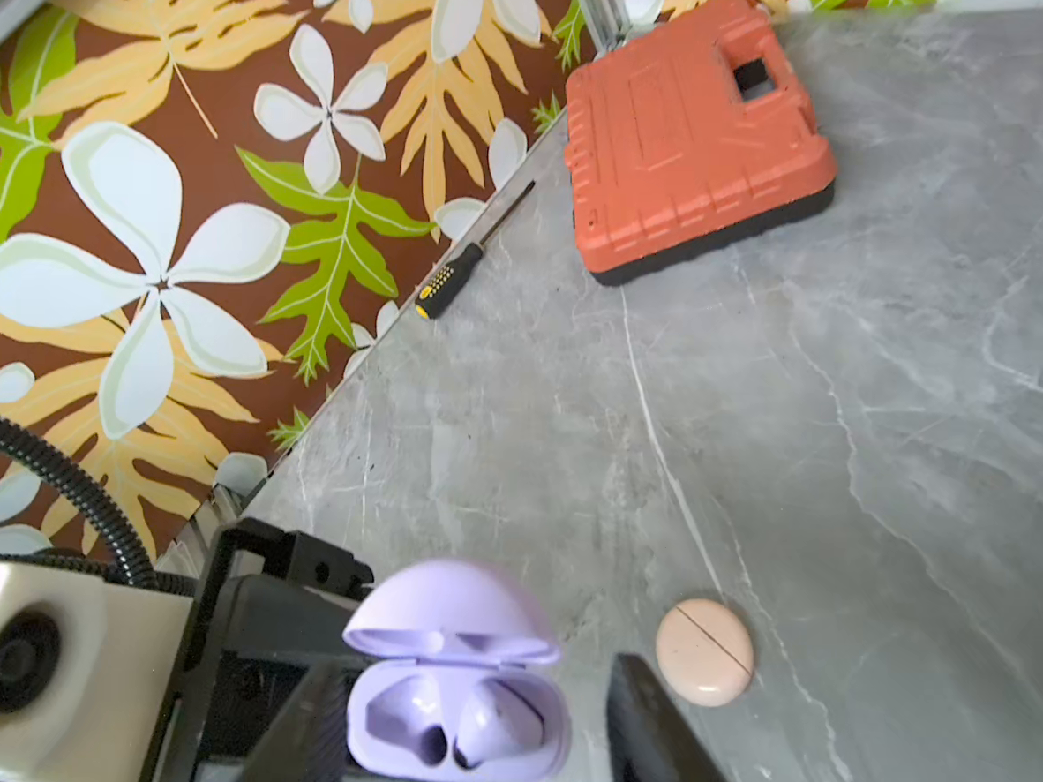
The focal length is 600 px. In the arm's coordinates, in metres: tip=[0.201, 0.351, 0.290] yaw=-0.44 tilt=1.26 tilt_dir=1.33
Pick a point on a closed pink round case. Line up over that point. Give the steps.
Closed pink round case: at (704, 652)
Where the gripper would land: (581, 751)
Gap right in the picture: about -0.011 m, after correcting for the viewing angle (in raw pixels, the point is right of the landing spot)
Gap up in the picture: about 0.079 m
Picture right, in the arm's axes = (cos(yaw), sin(yaw)) = (cos(-0.44), sin(-0.44)) = (0.905, -0.426)
Picture up, in the arm's axes = (-sin(yaw), cos(yaw)) = (0.426, 0.905)
Move = gap right * picture right + gap up * picture up = -0.011 * (0.905, -0.426) + 0.079 * (0.426, 0.905) = (0.024, 0.076) m
Goal = tip + move = (0.201, 0.351) + (0.024, 0.076) = (0.225, 0.427) m
Length of the move = sqrt(0.024^2 + 0.076^2) = 0.080 m
Lined up to begin with (within 0.02 m)? 0.080 >= 0.02, so no
